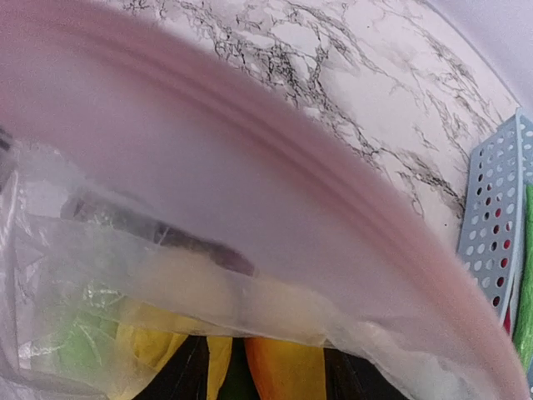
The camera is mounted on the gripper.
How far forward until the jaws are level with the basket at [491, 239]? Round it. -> 8cm
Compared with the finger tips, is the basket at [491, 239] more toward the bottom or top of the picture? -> Top
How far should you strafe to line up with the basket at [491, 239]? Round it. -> Right 19cm
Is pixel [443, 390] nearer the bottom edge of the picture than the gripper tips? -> Yes
